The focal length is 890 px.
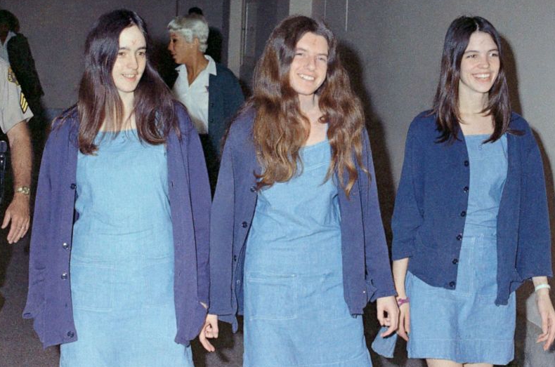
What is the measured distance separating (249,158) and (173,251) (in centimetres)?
39

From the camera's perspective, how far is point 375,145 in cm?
761

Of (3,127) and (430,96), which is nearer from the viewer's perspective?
(3,127)

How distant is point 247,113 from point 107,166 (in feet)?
1.67

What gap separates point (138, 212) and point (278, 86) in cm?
64

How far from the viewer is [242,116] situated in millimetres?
3016

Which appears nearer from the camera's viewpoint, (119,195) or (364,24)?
(119,195)

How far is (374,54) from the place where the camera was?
7627 millimetres

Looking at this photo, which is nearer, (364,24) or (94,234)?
(94,234)

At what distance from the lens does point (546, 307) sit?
317cm

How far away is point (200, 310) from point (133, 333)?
0.23 metres

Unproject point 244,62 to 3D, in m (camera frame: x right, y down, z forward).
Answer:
(-0.48, -1.78, 12.99)

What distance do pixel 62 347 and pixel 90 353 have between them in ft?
0.35

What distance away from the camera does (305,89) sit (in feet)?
9.78

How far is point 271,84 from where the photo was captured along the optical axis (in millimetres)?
3030

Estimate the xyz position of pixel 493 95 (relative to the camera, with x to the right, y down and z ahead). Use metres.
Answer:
(0.79, -0.32, 3.25)

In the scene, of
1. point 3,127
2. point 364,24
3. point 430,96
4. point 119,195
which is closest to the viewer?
point 119,195

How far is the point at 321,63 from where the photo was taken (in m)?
3.00

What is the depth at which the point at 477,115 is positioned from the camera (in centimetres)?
329

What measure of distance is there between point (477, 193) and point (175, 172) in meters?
1.07

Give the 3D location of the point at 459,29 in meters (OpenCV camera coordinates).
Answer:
(0.67, -0.56, 3.24)

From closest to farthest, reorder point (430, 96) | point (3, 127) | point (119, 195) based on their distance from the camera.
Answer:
point (119, 195), point (3, 127), point (430, 96)

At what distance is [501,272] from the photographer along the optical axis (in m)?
3.12
